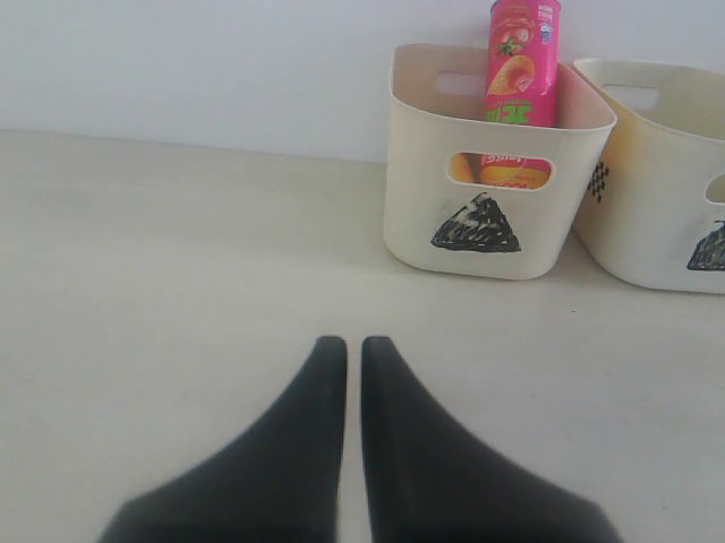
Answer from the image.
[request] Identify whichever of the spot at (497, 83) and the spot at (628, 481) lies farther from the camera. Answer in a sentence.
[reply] The spot at (497, 83) is the more distant one.
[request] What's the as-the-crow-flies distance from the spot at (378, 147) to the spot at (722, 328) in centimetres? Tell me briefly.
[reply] About 39.3 cm.
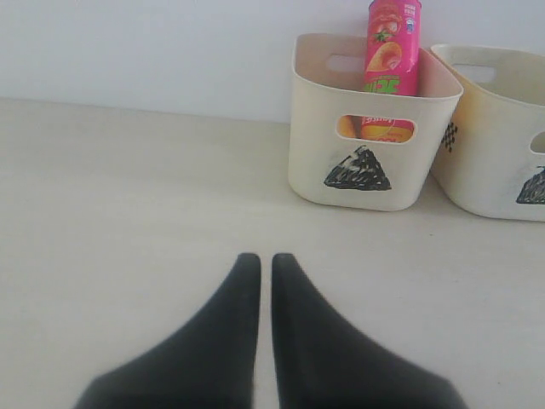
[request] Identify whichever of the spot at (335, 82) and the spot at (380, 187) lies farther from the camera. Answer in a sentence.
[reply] The spot at (335, 82) is the more distant one.
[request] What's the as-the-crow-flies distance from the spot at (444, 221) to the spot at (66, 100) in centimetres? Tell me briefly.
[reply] About 59.0 cm.
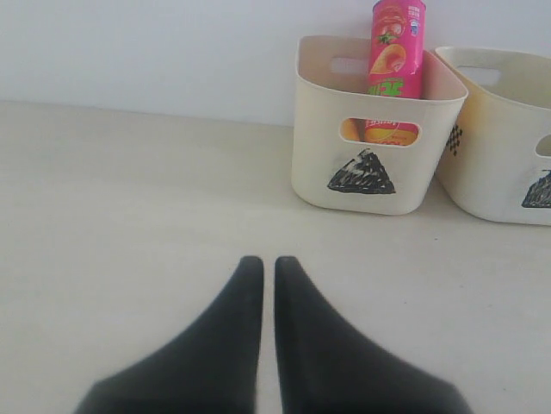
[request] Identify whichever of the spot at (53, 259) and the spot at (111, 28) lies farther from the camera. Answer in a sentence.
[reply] The spot at (111, 28) is the more distant one.
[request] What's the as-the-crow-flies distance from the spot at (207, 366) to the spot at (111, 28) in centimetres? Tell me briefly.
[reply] About 65.0 cm.
